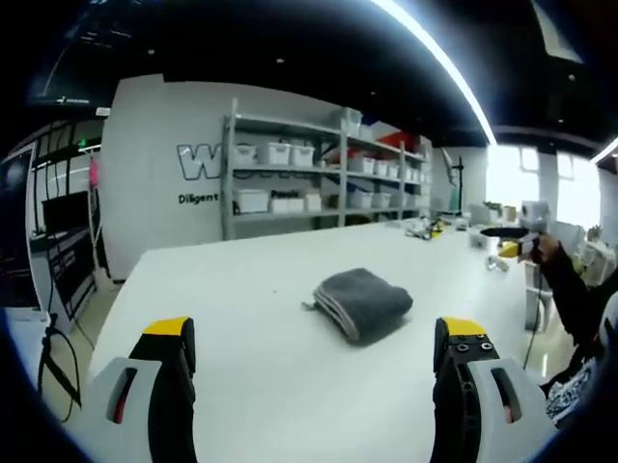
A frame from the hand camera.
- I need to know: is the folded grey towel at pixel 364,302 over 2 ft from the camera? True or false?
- False.
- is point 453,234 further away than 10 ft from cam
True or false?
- False.
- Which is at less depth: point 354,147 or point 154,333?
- Point 154,333.
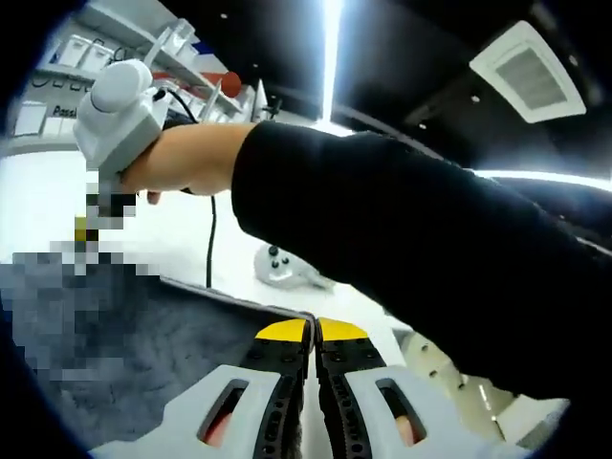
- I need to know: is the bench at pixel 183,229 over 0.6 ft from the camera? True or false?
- True.
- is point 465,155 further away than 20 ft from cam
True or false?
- False.
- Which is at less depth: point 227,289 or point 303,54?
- Point 227,289.
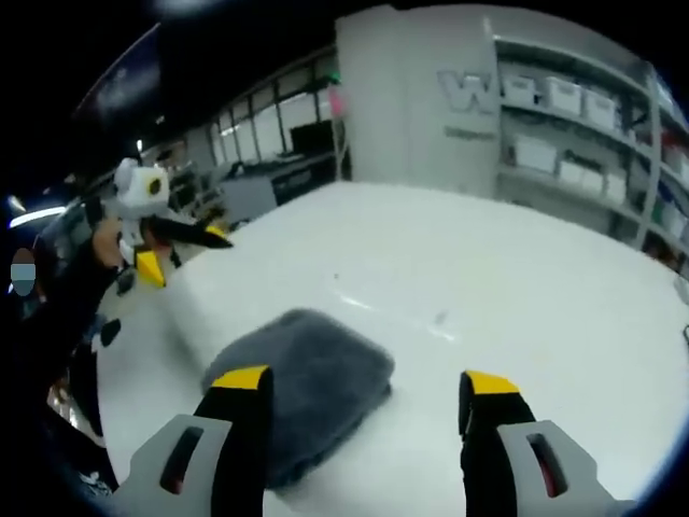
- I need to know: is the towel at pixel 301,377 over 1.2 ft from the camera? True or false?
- False.
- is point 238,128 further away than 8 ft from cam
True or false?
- True.
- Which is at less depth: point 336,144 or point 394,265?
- Point 394,265.
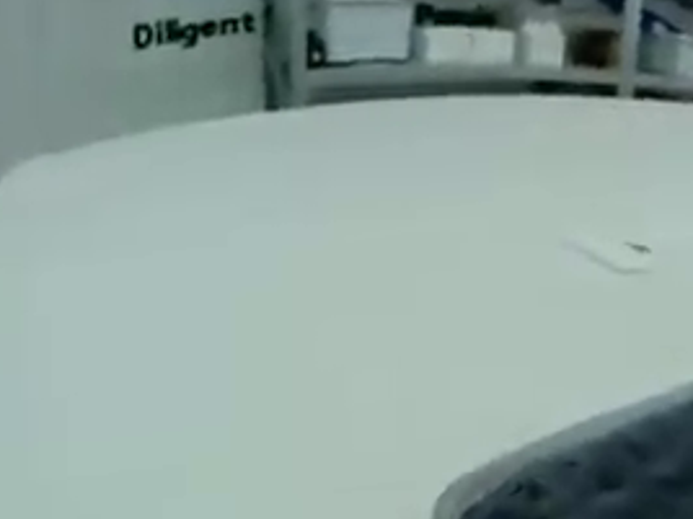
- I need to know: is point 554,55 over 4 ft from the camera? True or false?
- True.
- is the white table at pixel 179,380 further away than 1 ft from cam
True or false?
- False.
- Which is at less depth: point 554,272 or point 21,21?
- Point 554,272.
